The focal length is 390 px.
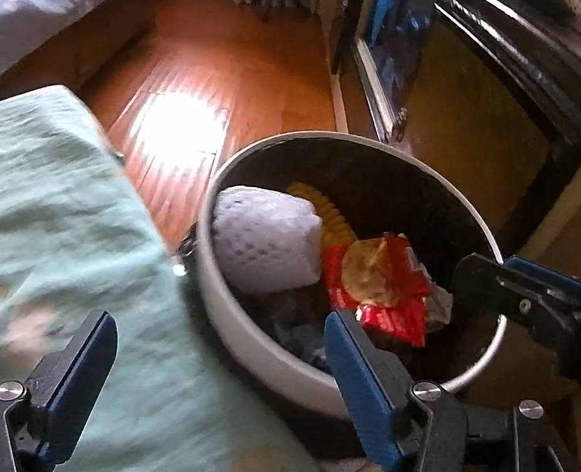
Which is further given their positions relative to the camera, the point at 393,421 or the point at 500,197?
the point at 500,197

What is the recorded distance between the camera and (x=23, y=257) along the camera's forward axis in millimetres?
195

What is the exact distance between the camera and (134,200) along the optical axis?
250mm

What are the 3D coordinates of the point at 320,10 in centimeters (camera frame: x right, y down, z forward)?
(22.9, -131.3, 201.3)

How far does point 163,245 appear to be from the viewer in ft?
0.764

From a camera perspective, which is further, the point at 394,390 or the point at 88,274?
the point at 88,274

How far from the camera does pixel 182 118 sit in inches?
45.24

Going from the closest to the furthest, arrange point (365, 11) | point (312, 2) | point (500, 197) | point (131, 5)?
1. point (500, 197)
2. point (365, 11)
3. point (131, 5)
4. point (312, 2)

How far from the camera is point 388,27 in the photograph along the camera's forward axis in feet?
2.703

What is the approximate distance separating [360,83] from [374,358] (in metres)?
0.932

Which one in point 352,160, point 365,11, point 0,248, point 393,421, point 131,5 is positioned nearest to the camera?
point 393,421

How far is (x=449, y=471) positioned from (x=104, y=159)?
282mm

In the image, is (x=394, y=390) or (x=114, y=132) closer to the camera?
(x=394, y=390)

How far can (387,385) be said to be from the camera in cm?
8.4

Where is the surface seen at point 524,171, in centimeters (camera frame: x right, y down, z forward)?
(21.0, -5.2, 29.4)

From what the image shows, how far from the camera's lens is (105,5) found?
3.324 ft

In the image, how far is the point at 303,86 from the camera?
4.660 ft

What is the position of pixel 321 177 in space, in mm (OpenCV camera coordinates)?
(25, -45, 297)

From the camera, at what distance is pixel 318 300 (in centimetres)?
24.6

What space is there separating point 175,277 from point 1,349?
0.108 meters

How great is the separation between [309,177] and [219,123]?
3.135 ft

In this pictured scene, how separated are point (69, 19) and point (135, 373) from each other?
3.403ft

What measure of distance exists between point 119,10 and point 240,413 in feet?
4.762
